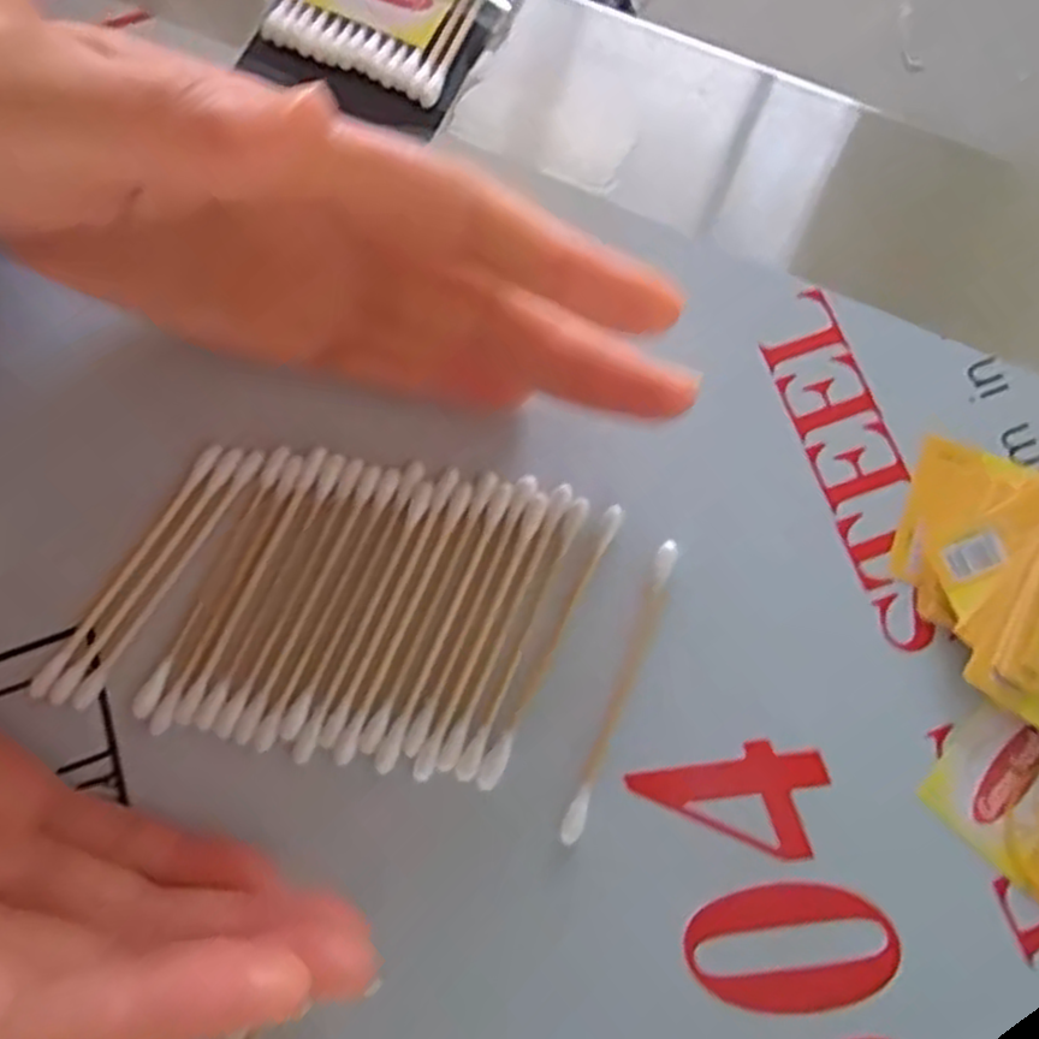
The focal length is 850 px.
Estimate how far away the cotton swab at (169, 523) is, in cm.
20.5
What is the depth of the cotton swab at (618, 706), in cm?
19.7
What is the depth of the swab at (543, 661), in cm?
19.9
